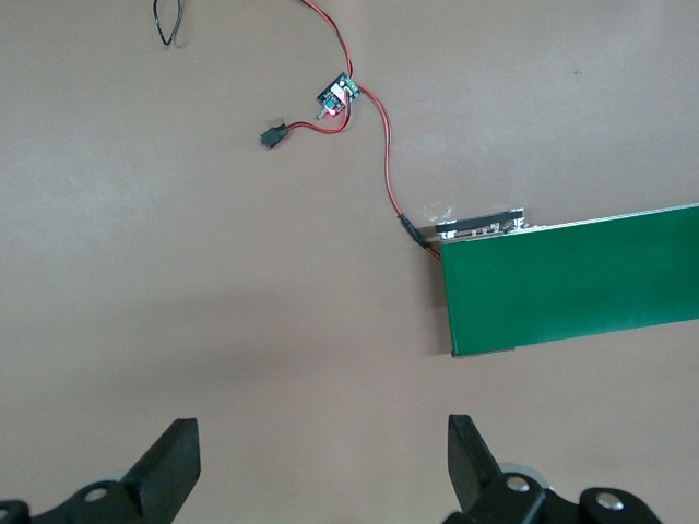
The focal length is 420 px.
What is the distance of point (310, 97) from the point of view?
57.0 centimetres

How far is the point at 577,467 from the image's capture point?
0.66 meters

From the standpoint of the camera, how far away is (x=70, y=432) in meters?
0.65

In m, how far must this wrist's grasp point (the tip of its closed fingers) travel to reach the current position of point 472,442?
0.06

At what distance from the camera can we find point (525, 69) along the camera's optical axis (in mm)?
564

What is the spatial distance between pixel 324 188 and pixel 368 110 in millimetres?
120

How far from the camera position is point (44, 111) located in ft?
1.88

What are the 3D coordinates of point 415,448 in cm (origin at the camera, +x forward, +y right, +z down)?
(65.3, 9.7, 28.1)

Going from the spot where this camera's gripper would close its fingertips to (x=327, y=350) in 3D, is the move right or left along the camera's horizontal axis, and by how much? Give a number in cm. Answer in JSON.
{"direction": "left", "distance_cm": 2.8}

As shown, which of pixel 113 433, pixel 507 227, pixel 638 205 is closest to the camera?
pixel 507 227

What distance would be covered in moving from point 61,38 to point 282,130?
0.32 meters

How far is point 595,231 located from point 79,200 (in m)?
0.70

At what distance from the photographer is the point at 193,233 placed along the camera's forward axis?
600 millimetres

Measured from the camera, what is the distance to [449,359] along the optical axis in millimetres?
630

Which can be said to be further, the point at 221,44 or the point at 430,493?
the point at 430,493

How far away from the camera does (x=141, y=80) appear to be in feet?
1.86

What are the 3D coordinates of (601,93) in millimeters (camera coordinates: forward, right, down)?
(569, 337, -235)

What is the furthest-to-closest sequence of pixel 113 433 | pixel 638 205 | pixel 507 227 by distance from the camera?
pixel 113 433, pixel 638 205, pixel 507 227

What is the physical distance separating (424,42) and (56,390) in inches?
28.96

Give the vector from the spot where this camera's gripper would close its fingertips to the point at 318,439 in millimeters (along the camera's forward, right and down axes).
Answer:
(486, -43, 204)

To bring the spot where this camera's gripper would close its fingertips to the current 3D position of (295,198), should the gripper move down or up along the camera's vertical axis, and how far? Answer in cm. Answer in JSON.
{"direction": "up", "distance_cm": 15.8}

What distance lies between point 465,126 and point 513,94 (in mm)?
76

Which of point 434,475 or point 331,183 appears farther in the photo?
point 434,475

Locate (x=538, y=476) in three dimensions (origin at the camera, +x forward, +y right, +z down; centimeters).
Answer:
(65.9, 29.2, 33.0)

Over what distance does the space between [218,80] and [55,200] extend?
0.29m

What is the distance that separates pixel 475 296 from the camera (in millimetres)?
543

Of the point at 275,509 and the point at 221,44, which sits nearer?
the point at 221,44
